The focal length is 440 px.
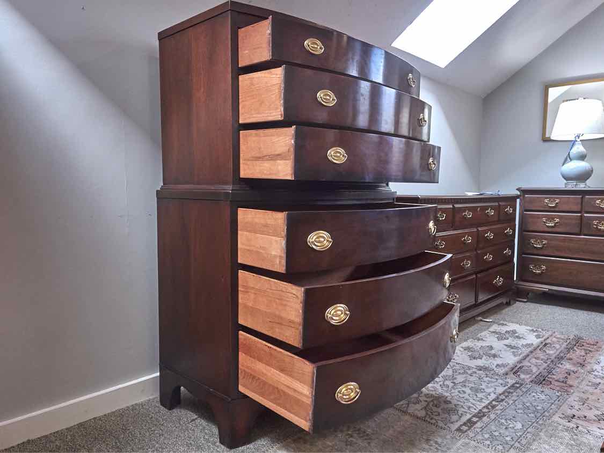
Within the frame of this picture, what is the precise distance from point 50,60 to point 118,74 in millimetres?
190

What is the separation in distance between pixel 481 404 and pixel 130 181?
136 centimetres

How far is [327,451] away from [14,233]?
3.35ft

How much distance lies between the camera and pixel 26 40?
45.9 inches

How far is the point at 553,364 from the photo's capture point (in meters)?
1.81

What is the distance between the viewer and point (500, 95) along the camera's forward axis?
3.42 metres

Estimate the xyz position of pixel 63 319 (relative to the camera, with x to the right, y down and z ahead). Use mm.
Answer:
(-699, 271, 1284)

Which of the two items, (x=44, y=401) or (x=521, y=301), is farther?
(x=521, y=301)

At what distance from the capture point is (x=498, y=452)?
1.19 metres

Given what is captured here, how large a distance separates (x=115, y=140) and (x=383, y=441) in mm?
1193

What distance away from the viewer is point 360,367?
97 centimetres

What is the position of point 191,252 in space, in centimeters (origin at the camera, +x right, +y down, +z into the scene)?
(-31, 7, 124)

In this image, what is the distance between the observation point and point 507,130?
3.42 metres

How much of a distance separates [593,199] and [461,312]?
112 cm

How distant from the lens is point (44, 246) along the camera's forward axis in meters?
1.23

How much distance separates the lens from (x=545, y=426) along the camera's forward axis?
52.2 inches

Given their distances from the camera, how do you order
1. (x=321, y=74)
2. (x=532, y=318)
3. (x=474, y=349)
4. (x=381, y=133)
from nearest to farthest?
(x=321, y=74) < (x=381, y=133) < (x=474, y=349) < (x=532, y=318)

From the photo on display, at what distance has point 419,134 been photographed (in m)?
1.33

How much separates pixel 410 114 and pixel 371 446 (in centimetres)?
94

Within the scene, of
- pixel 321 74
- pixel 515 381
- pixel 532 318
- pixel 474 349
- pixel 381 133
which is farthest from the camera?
pixel 532 318

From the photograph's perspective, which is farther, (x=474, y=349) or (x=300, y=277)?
(x=474, y=349)

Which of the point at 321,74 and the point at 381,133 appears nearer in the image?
the point at 321,74

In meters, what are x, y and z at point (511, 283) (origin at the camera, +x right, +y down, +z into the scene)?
(1.32, 0.36, 2.76)
